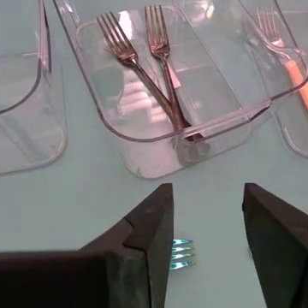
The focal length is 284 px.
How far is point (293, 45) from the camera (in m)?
0.372
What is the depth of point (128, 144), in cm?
28.7
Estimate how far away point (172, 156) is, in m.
0.285
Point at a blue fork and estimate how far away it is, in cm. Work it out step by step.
Position in the image: (181, 252)
Edge pixels: (181, 268), (185, 239)
Size in pixels = √((185 − 181)² + (268 − 239)²) = 29 px
True size ≈ 2.4 cm
Depth = focal length × true size ÷ size in pixels = 284 × 2.4 ÷ 29 = 23.5 cm
